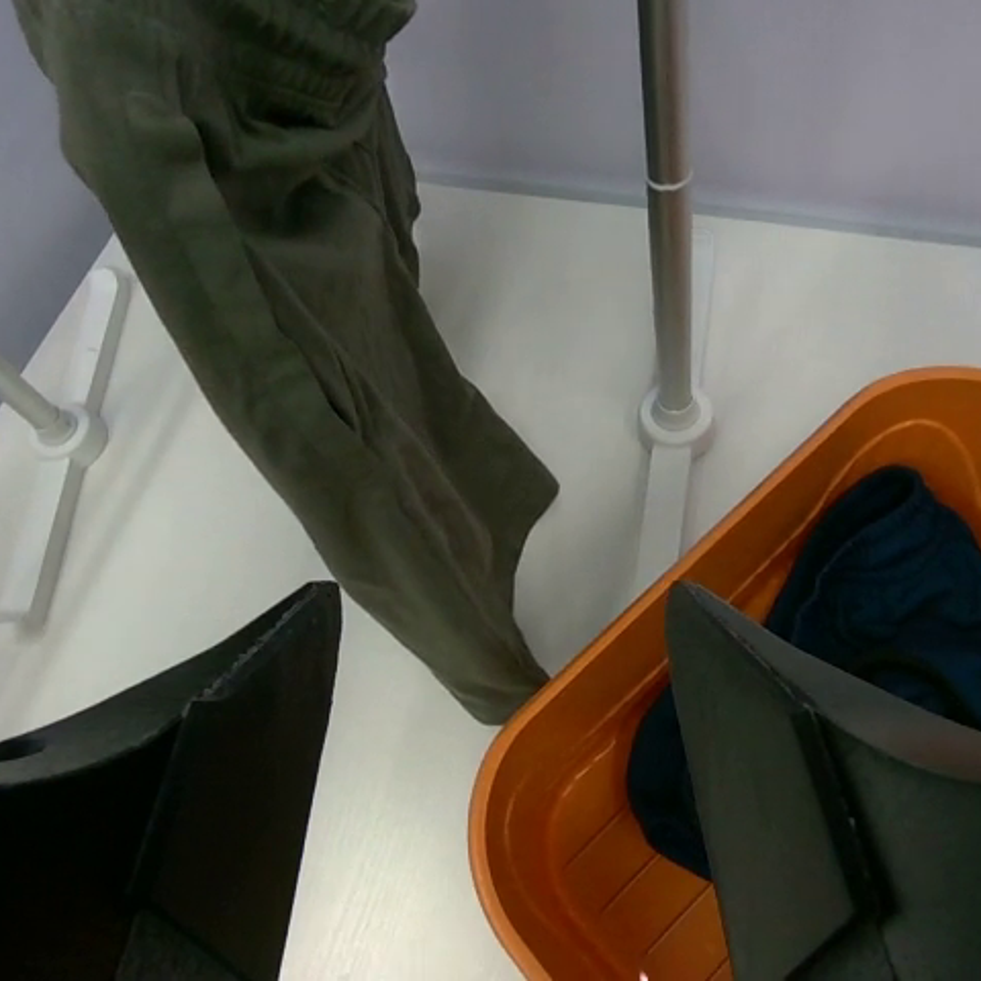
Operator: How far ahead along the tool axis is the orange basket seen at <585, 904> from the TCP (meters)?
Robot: 0.039 meters or so.
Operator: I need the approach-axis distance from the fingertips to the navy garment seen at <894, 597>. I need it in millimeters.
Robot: 164 millimeters in the pointing direction.
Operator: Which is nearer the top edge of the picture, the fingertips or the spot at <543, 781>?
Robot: The fingertips are nearer the top of the picture than the spot at <543, 781>.
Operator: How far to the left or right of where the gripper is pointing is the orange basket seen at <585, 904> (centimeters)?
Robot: About 4.7 centimeters right, I think.
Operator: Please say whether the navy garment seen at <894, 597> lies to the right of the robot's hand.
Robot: yes
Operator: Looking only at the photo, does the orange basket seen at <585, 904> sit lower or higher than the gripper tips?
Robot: In the photo, the orange basket seen at <585, 904> appears lower than the gripper tips.
